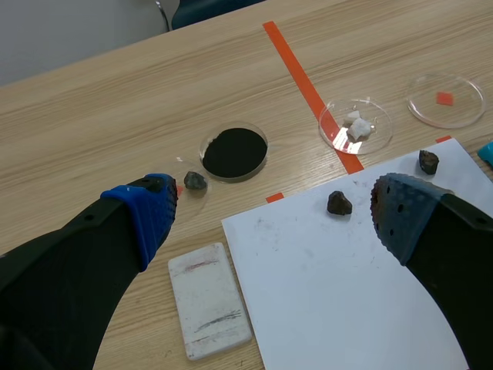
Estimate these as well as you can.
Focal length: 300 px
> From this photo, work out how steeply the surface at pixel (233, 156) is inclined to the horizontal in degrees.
2°.
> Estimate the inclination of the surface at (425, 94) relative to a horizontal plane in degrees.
0°.
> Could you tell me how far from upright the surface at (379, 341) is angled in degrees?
90°.
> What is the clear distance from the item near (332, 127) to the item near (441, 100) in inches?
1.2 inches.
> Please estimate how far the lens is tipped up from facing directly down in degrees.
31°.
